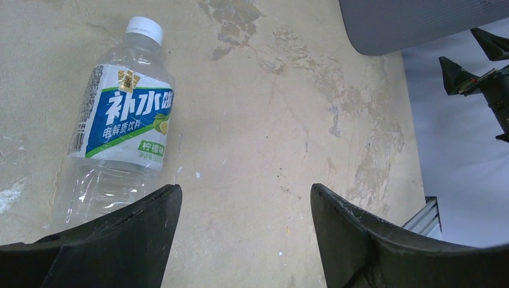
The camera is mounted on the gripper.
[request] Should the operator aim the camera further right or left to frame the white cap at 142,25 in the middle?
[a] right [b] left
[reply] b
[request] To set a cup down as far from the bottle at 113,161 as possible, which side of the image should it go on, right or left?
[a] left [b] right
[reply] b
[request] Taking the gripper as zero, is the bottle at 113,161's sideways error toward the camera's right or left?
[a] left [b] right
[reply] a
